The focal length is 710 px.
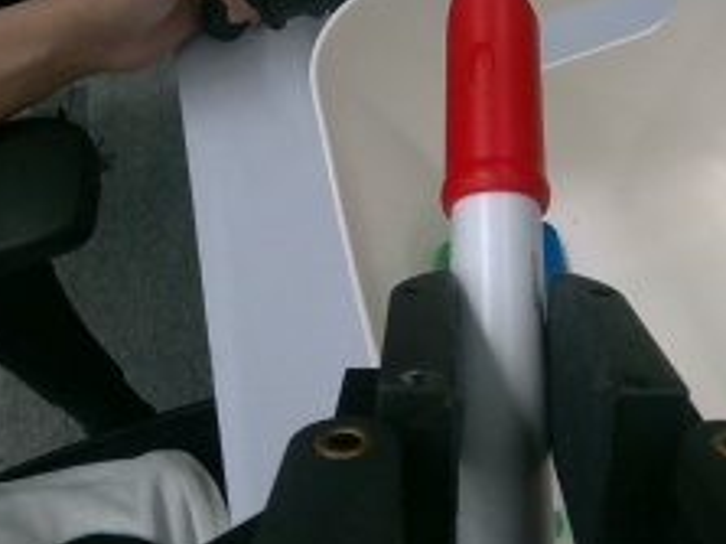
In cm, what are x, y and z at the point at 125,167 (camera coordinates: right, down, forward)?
(-44.4, -19.6, 138.2)

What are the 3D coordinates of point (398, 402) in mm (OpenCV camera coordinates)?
(4, 14, 74)

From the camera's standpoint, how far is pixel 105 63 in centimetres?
40.9

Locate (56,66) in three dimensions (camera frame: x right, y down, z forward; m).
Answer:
(-0.163, -0.110, 0.395)

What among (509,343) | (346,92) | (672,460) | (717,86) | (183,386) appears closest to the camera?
(672,460)

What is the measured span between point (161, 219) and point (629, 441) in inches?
51.15

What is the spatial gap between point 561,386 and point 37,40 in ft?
1.235

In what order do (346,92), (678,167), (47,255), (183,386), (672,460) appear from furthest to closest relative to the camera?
(183,386), (47,255), (678,167), (346,92), (672,460)

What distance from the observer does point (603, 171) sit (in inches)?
12.44

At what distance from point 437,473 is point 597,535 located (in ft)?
0.061

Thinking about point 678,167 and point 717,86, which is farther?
point 678,167

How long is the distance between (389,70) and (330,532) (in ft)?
0.678

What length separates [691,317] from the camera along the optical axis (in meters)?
0.287

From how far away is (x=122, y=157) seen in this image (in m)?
1.396

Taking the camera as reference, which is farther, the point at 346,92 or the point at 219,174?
the point at 219,174

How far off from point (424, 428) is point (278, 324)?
275 millimetres

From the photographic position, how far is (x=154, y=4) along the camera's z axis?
37.7 centimetres

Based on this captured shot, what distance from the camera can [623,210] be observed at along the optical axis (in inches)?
12.43

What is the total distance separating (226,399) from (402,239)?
12.2 centimetres

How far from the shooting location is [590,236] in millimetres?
315

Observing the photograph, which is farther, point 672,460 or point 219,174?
point 219,174

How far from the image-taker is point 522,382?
93 mm

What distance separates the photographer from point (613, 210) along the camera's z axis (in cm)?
31.7
